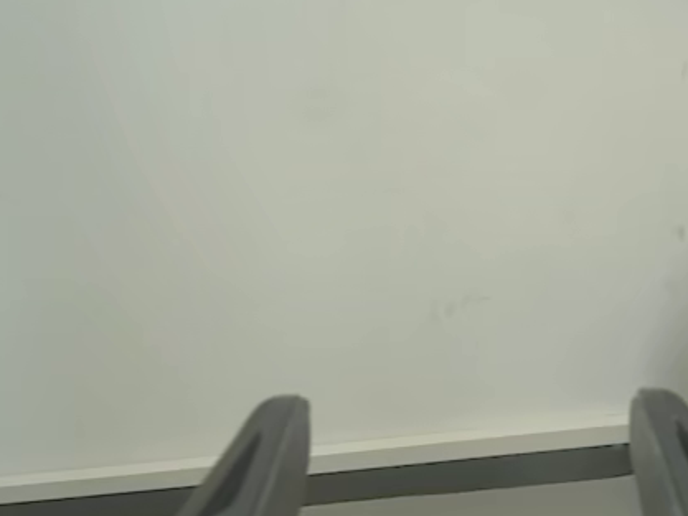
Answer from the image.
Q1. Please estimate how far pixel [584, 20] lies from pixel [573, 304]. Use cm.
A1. 21.9 centimetres

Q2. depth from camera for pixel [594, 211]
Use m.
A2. 0.627 metres

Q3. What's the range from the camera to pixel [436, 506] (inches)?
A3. 29.4 inches

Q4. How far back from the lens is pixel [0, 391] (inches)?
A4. 30.6 inches

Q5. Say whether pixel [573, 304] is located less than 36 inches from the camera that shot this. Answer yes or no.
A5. yes

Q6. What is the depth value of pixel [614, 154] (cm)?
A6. 60.9 centimetres

